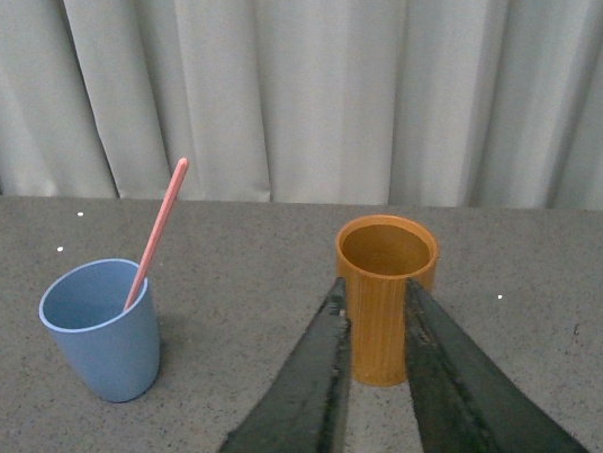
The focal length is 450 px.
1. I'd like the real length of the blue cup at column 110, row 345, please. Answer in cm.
~12 cm
